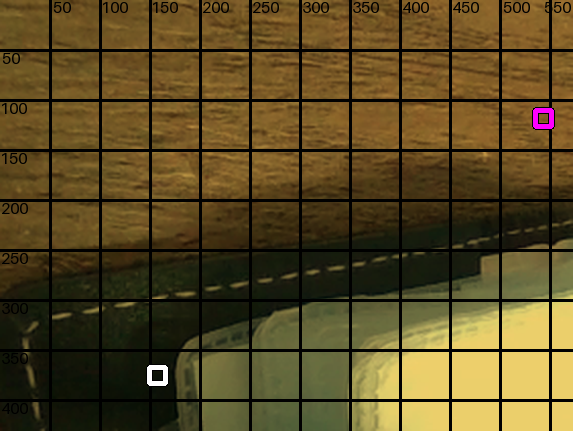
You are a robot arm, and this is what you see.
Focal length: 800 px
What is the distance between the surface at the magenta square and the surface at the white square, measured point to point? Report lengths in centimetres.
6.5
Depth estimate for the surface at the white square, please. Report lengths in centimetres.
8.2
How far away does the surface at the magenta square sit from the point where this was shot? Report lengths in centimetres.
11.2
